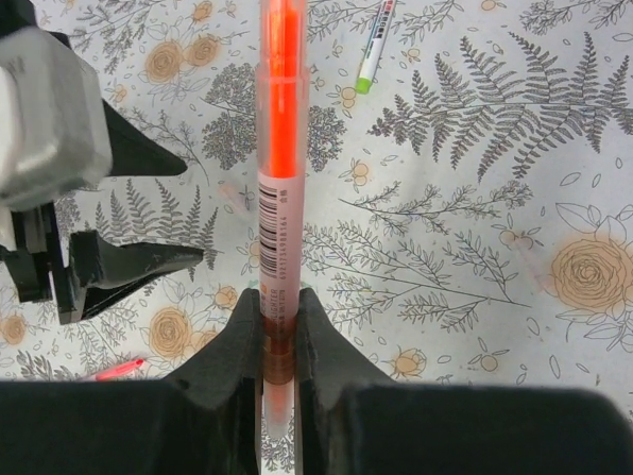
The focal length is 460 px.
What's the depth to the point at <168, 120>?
approx. 15.3 inches
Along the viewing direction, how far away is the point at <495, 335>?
approx. 11.2 inches
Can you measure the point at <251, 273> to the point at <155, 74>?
approx. 8.1 inches
